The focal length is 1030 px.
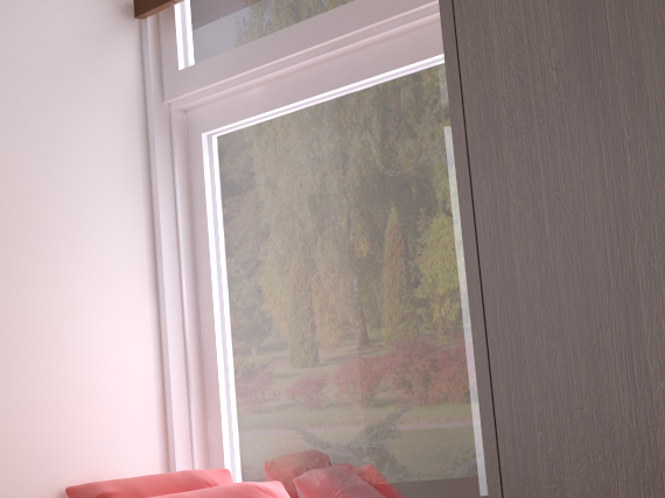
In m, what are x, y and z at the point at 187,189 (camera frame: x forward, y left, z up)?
(2.93, 0.41, 0.17)

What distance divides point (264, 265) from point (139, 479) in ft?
2.09

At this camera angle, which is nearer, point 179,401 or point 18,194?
point 18,194

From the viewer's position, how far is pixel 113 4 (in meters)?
2.90

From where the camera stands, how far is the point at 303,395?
265 cm

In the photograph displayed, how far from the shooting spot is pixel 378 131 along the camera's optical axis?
8.29 ft

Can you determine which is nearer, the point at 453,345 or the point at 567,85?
the point at 567,85

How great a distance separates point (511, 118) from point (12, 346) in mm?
1525

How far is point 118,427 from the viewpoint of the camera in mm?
2691

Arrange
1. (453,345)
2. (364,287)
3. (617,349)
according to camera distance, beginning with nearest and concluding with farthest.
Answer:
(617,349), (453,345), (364,287)

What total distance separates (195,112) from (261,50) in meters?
0.35

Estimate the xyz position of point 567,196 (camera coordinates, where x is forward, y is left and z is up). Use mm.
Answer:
(1379, -314, 70)

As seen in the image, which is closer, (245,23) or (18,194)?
(18,194)

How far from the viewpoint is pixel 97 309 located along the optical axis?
8.86ft

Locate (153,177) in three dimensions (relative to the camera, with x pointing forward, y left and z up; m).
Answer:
(2.89, 0.50, 0.20)

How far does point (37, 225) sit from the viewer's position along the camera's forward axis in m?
2.60

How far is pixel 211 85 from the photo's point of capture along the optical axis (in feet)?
9.26

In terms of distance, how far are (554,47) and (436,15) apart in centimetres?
100

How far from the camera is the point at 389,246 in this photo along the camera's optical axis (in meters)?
2.49

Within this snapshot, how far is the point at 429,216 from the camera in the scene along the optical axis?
7.91 ft

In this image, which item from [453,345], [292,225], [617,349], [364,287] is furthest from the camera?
[292,225]

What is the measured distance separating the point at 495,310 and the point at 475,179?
191mm

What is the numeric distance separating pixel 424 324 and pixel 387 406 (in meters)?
0.22
